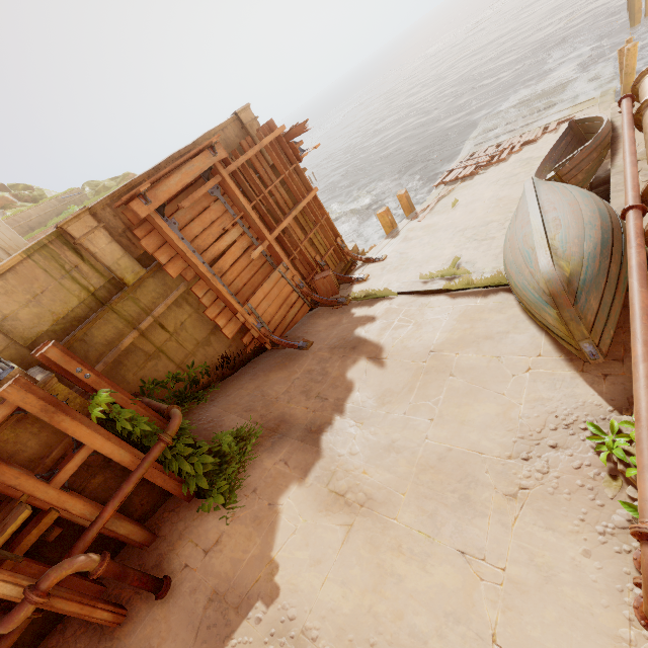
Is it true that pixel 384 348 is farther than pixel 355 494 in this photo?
Yes

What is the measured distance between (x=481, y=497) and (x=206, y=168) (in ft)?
25.5

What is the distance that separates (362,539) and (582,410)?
3.03 metres

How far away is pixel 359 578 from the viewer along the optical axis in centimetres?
357

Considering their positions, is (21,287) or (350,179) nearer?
(21,287)

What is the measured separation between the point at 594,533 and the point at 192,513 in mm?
4949

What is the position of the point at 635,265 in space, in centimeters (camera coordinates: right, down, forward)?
(356, -67, 370)

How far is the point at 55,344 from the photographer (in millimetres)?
4266

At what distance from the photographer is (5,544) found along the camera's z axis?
12.3ft

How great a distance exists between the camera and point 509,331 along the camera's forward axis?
17.4ft

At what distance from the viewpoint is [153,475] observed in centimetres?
467

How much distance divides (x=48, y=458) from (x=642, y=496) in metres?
5.98

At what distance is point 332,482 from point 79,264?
5.91 meters

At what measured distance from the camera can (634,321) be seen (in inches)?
129

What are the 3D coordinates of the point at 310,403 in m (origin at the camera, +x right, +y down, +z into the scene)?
(-0.26, 1.50, 6.11)

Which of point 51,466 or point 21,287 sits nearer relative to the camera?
point 51,466

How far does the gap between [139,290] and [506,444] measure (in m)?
6.93

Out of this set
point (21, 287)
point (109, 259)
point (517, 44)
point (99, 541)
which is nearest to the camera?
point (99, 541)

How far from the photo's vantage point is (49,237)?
18.7 feet

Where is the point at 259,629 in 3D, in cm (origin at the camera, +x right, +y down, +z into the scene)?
(-70, 332, 352)

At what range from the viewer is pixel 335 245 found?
34.8 ft

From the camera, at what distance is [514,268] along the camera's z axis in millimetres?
5441

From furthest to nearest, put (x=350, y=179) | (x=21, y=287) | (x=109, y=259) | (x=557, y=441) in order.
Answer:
(x=350, y=179), (x=109, y=259), (x=21, y=287), (x=557, y=441)
